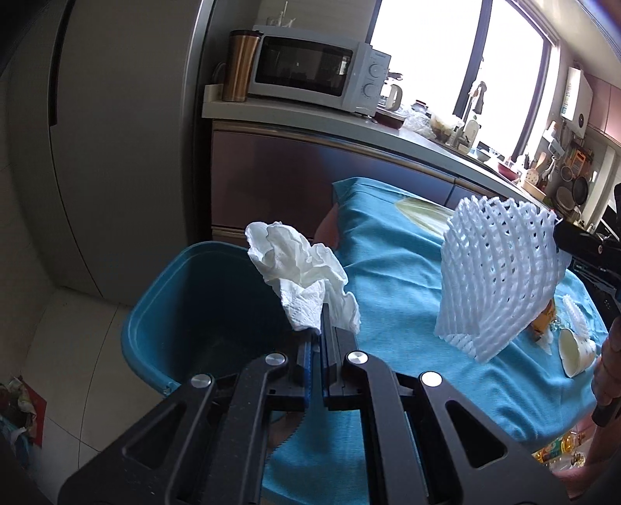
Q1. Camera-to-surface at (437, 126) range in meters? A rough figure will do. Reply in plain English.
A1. The camera's distance to the surface at (437, 126) comes out to 0.94 m.

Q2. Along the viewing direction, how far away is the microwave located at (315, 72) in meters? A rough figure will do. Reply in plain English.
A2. The range from the camera to the microwave located at (315, 72) is 0.57 m.

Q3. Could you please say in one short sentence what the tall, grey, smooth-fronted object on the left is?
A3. It is a refrigerator.

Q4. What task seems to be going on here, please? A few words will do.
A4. Putting rubbish into a bin

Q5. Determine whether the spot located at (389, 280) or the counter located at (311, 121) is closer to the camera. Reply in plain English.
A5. In the comparison between the spot located at (389, 280) and the counter located at (311, 121), the closer to the camera is the spot located at (389, 280).

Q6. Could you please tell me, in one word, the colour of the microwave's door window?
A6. Black

